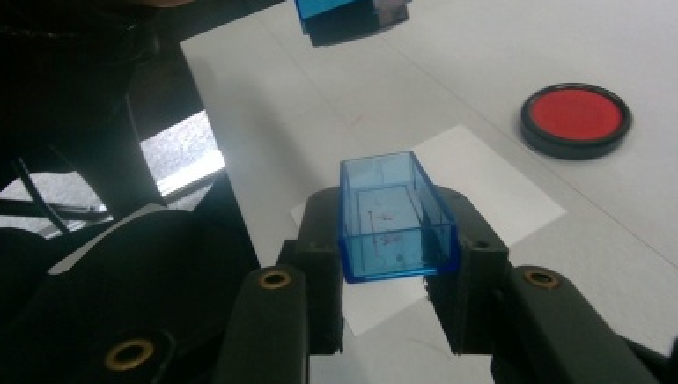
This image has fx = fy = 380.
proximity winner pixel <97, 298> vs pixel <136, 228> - pixel <97, 298>
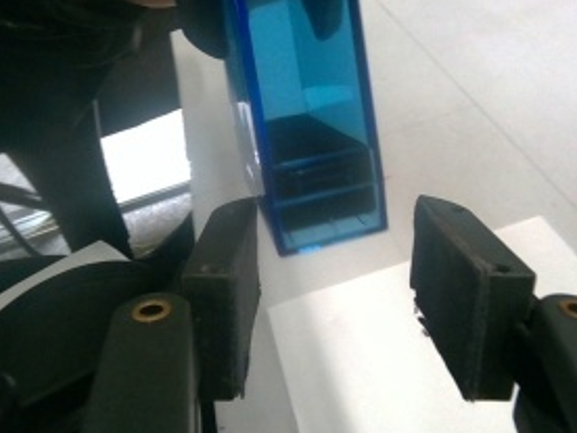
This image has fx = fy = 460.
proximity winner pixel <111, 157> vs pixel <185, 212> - pixel <185, 212>
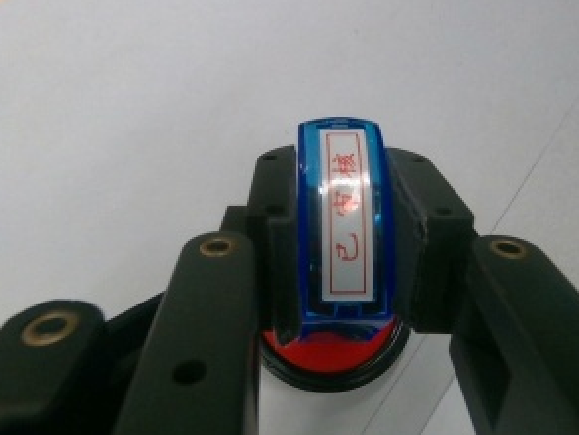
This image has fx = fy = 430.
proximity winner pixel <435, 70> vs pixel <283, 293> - pixel <283, 293>
